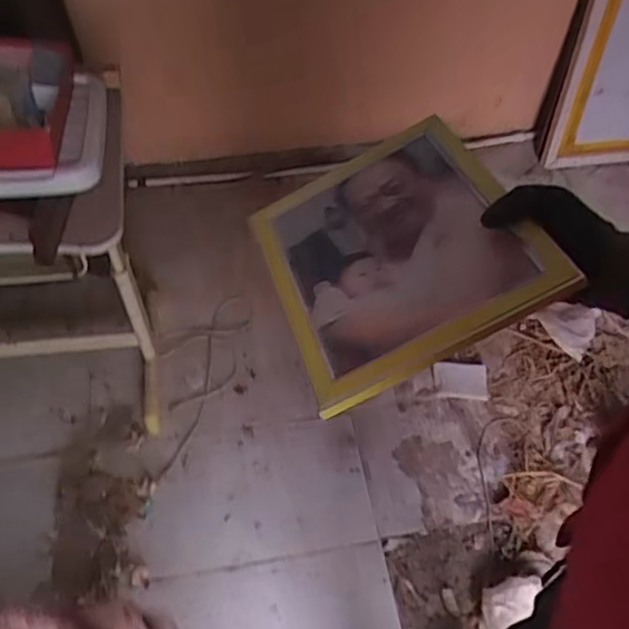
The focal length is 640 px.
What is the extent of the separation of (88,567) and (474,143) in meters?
1.627

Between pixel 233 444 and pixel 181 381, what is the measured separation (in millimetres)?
199

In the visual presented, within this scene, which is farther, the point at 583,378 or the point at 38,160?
the point at 583,378

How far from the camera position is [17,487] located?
1338mm

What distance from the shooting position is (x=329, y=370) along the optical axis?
1.772ft

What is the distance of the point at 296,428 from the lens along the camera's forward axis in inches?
57.71

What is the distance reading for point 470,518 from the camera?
136.5 centimetres

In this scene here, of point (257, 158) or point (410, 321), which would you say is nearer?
point (410, 321)

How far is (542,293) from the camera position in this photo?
20.08 inches

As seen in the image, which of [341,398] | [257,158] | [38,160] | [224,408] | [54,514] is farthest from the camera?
[257,158]

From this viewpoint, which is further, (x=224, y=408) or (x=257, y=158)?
(x=257, y=158)

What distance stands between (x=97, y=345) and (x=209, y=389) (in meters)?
0.278

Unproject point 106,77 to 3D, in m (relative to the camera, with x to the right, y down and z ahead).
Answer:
(-0.350, -0.398, 1.071)

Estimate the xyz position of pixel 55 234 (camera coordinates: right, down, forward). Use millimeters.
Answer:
(-379, -116, 930)

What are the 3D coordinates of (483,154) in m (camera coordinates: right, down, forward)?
(0.546, -0.517, 2.059)

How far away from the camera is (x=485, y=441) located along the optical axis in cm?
148.4

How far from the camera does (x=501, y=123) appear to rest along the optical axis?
6.855 feet

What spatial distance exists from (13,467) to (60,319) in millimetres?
421

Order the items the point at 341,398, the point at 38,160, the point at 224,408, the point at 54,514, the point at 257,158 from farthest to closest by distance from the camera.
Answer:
the point at 257,158, the point at 224,408, the point at 54,514, the point at 38,160, the point at 341,398

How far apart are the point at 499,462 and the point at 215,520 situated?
640 mm

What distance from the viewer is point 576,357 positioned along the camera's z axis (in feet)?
5.202

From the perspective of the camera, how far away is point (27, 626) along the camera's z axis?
0.400m

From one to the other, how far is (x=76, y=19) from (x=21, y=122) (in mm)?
474
